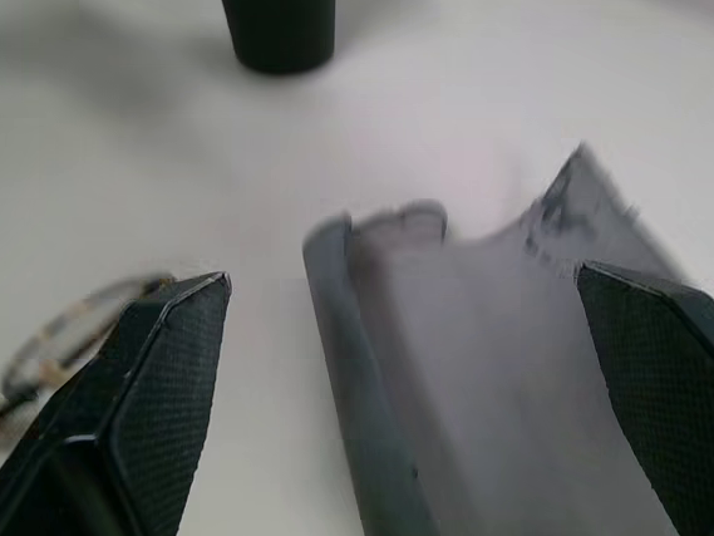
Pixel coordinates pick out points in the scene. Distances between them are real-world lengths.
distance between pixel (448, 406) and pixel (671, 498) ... 0.09m
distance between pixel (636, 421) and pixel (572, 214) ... 0.13m
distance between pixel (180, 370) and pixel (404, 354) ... 0.11m
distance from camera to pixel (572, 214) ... 0.19m
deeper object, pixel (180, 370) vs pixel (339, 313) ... Pixel (339, 313)
